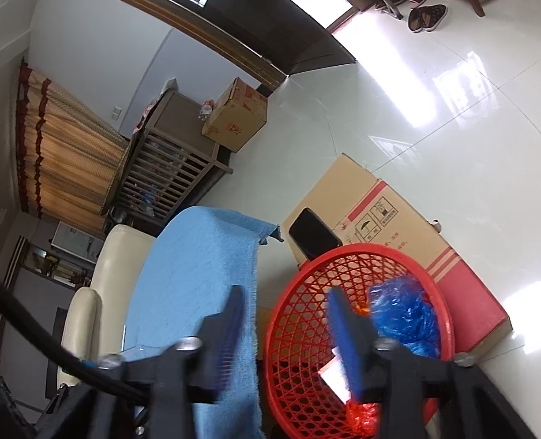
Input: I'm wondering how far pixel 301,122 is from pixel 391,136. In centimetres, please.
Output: 79.7
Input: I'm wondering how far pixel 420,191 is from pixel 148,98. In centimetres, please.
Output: 262.5
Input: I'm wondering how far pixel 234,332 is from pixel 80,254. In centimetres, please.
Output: 508.6
